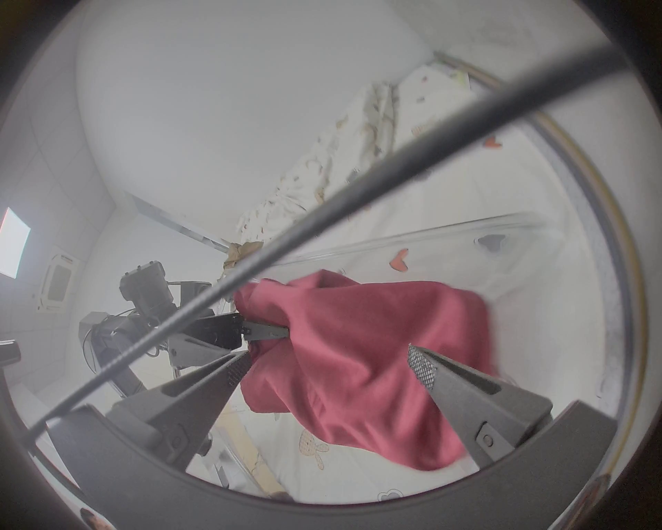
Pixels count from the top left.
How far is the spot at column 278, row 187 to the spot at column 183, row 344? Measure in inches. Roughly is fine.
About 49 in

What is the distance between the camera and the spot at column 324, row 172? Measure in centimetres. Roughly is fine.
About 55 cm

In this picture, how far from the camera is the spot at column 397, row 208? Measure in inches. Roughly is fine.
About 13 in

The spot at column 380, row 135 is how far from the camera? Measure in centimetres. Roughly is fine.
About 41 cm

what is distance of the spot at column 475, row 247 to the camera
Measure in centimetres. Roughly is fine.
About 19 cm

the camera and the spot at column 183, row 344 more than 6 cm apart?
Yes

